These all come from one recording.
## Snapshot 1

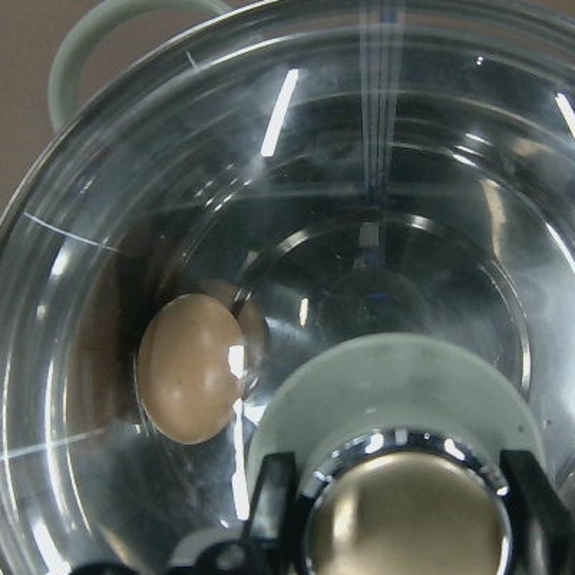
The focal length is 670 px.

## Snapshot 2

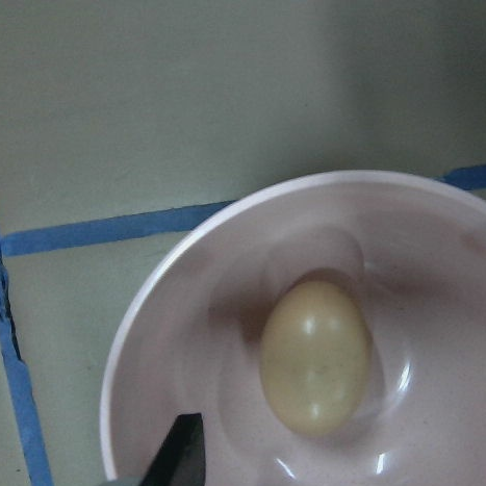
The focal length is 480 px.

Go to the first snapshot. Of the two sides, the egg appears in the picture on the left.
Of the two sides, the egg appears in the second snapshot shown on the right.
